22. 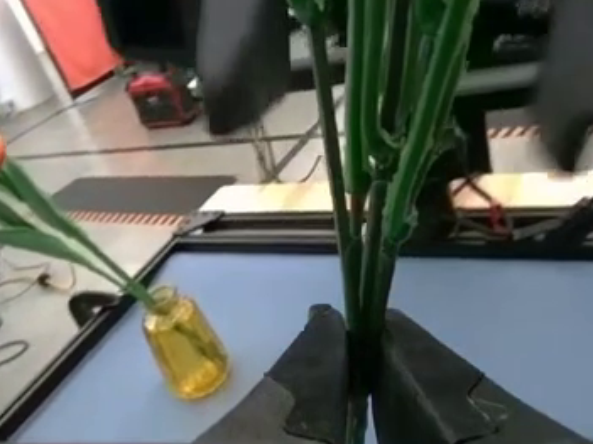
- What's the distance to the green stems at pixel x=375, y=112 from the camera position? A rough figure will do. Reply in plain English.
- 8 cm, roughly.
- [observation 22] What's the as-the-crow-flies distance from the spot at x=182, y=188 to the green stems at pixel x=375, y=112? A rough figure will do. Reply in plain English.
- About 318 cm.
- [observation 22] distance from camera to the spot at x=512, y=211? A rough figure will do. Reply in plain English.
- It's about 61 cm away.
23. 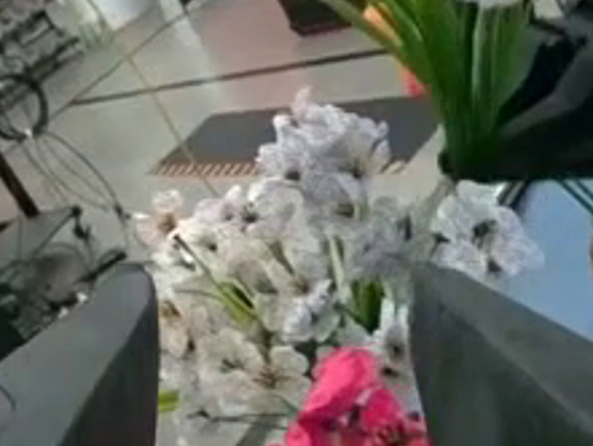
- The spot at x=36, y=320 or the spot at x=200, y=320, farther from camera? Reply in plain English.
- The spot at x=36, y=320 is further.
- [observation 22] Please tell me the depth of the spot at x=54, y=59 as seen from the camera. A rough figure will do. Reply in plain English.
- Somewhere near 524 cm.
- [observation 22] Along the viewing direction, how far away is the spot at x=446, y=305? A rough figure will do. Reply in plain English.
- It's about 54 cm away.
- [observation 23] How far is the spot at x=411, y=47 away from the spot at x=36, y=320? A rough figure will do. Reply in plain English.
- Roughly 296 cm in a straight line.
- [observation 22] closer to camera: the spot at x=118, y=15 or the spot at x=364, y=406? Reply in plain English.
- It looks like the spot at x=364, y=406 is nearer.
